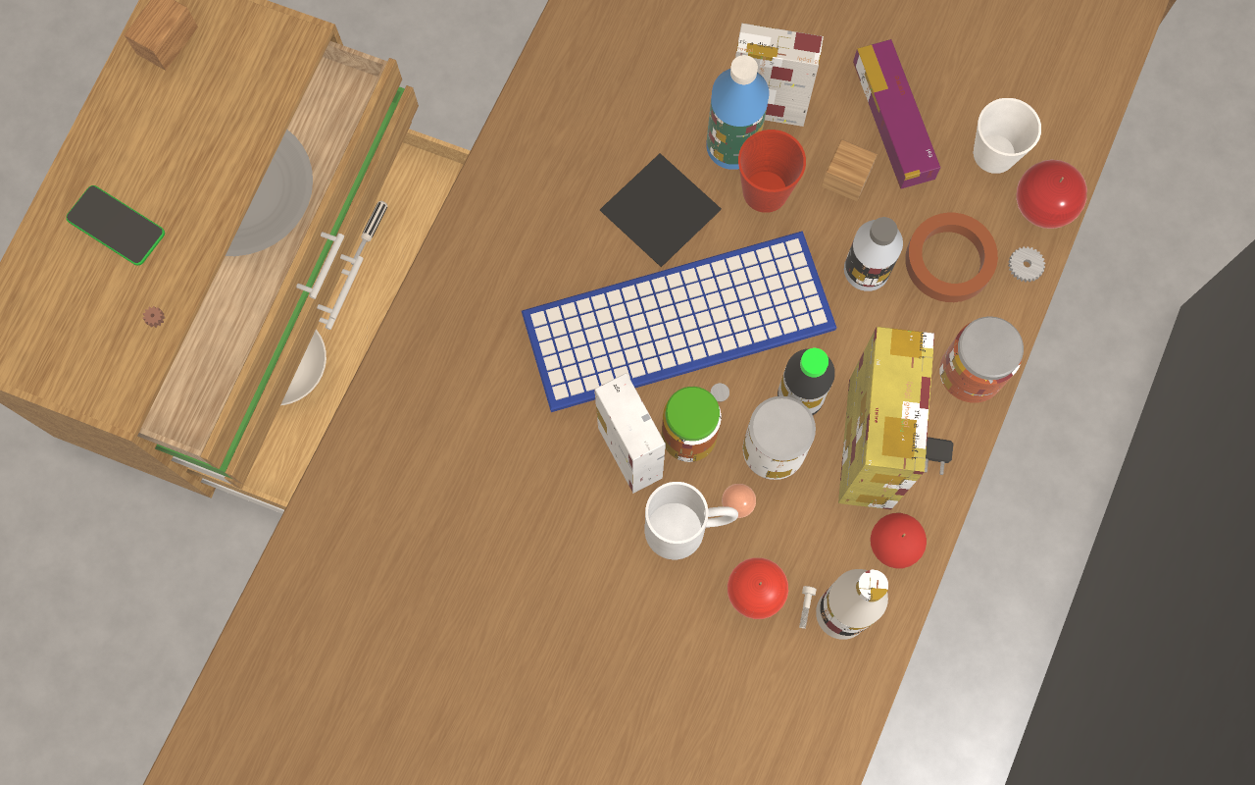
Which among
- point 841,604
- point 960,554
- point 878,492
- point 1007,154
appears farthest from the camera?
point 960,554

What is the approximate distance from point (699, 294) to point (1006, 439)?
3.598ft

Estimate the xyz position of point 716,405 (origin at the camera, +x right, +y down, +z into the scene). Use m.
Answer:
(0.099, 0.015, 1.647)

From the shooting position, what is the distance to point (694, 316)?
177.9 centimetres

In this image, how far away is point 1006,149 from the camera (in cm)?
184.6

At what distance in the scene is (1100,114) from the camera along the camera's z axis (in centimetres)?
186.3

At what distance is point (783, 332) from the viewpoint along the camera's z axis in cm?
177.1

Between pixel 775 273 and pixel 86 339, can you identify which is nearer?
pixel 775 273

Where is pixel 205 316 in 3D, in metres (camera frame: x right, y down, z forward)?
(-0.678, -0.122, 2.374)

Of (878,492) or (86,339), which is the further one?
(86,339)

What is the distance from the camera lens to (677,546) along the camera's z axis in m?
1.623

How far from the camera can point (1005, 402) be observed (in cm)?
176.3

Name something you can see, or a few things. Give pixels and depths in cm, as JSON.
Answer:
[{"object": "box", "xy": [783, 68], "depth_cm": 172.6}, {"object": "can", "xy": [778, 438], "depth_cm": 164.0}]

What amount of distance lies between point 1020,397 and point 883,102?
1.027 metres

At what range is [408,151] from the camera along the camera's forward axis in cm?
272.6

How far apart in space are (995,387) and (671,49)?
0.599m

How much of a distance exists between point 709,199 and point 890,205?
0.225 metres

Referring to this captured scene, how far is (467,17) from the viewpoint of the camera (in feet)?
9.549
